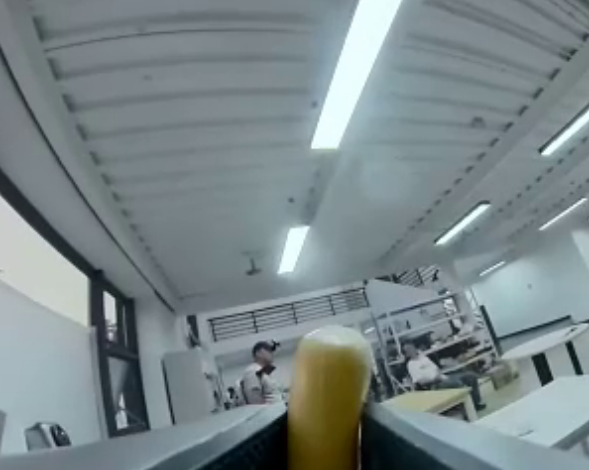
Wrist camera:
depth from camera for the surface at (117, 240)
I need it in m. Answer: Roughly 2.34 m
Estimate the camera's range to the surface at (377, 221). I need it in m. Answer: Roughly 3.65 m
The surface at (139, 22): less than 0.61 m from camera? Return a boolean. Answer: False
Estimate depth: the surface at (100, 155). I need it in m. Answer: Roughly 1.77 m
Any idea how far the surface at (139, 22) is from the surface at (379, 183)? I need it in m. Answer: Roughly 2.37 m
